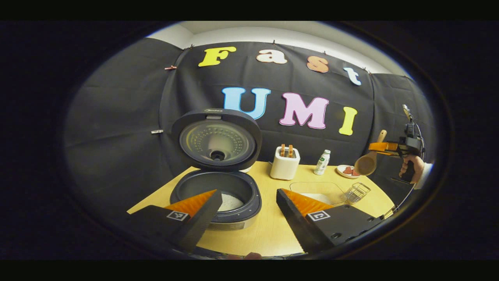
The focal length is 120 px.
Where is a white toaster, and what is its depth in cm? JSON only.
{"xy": [285, 163], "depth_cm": 59.4}
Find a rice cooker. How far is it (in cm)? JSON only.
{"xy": [250, 202], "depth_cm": 26.8}
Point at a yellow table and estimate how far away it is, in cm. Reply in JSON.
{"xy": [269, 230], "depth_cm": 28.2}
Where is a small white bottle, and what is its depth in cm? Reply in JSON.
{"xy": [322, 161], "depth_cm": 65.5}
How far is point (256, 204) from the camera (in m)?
0.266
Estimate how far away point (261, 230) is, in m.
0.281
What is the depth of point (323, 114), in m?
0.767
